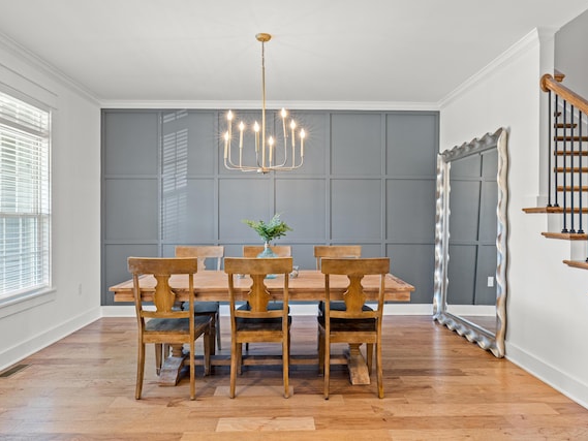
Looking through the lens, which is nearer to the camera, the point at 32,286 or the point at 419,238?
the point at 32,286

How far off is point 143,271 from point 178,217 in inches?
102

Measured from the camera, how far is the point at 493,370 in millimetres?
3337

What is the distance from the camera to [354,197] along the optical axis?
17.3 ft

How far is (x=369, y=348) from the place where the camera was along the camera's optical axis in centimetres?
322

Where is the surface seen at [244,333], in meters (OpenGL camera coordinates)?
(-0.32, -0.73, -2.82)

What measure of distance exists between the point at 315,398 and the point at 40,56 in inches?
142

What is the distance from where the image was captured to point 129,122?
17.0 ft

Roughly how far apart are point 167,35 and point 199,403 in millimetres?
2651

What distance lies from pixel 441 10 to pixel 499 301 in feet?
7.72

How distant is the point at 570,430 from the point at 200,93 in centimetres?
438

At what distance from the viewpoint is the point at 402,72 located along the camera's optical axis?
164 inches

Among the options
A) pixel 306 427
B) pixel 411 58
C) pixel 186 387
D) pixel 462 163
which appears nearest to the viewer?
pixel 306 427

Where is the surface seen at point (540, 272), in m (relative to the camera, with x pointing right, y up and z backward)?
(1.81, -0.38, -3.17)

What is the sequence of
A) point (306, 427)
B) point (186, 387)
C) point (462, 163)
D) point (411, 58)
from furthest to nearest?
point (462, 163) → point (411, 58) → point (186, 387) → point (306, 427)

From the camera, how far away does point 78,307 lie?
462cm

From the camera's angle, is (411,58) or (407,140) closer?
(411,58)

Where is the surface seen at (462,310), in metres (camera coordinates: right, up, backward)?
(1.71, -0.91, -4.41)

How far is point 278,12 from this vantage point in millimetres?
2952

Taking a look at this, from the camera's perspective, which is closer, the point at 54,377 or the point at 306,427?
the point at 306,427

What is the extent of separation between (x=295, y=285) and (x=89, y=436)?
1.45 metres

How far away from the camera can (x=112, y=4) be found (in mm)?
2839

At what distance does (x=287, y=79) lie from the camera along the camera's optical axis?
4344 millimetres
